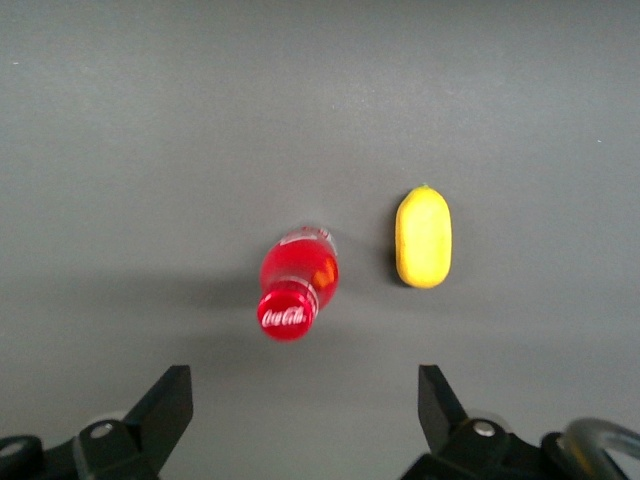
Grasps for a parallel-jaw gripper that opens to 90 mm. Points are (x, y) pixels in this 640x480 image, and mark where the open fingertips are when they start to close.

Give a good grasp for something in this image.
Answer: [[381, 237], [452, 231]]

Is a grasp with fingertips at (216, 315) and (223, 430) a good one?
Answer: No

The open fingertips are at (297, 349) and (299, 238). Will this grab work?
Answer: Yes

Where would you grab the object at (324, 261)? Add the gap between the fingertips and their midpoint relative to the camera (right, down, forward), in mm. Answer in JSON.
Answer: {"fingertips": [[249, 272], [338, 300]], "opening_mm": 50, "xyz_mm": [-16, 25, 208]}

